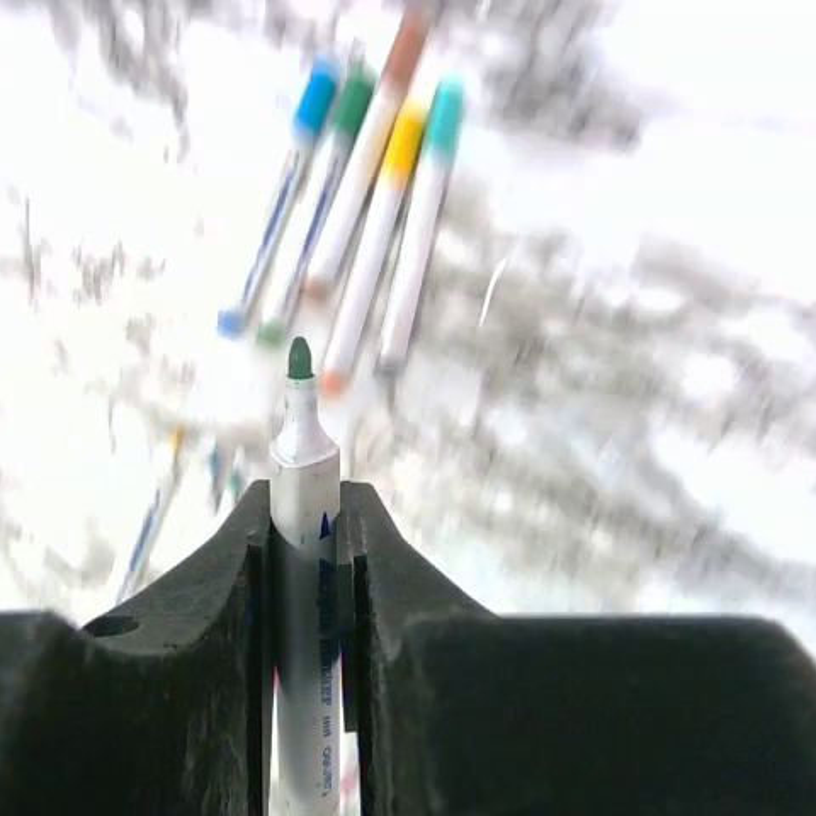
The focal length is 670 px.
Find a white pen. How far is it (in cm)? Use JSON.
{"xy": [444, 123], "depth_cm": 27.2}
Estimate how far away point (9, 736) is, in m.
0.031
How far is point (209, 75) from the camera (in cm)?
31.5
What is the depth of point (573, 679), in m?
0.032
